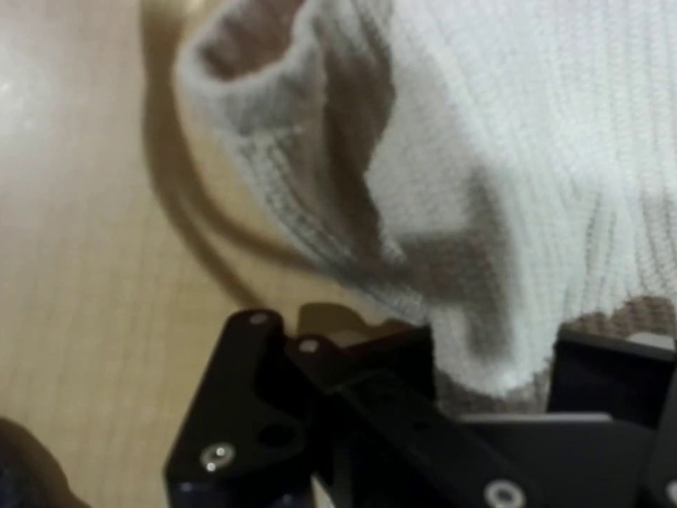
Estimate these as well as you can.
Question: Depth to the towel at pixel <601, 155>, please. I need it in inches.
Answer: 5.9 inches.

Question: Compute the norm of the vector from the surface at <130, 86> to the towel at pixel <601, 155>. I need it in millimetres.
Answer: 136 millimetres.

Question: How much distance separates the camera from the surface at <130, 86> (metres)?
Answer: 0.146 metres.

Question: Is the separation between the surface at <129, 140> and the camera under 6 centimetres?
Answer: No.

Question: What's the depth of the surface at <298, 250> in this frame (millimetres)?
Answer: 151 millimetres.

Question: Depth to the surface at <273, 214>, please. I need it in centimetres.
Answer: 14.5 centimetres.

